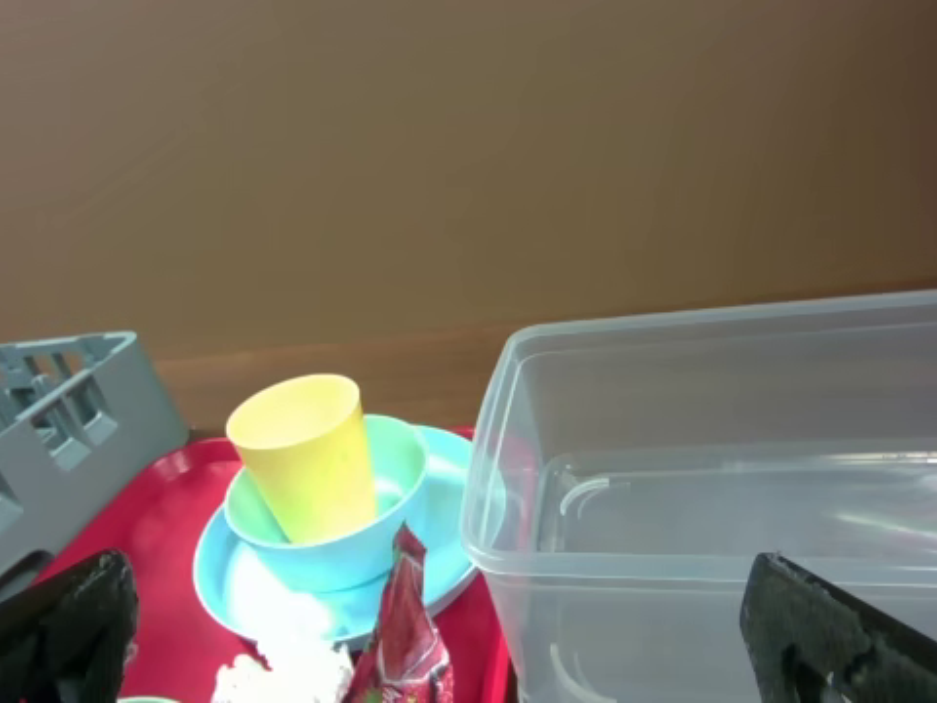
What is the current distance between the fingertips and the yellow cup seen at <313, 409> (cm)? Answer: 27.6 cm in a straight line.
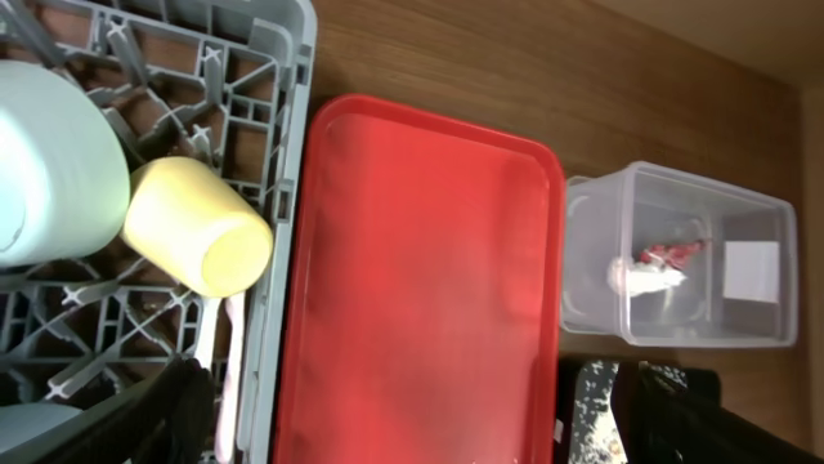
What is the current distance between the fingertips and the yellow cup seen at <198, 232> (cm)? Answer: 18.6 cm in a straight line.
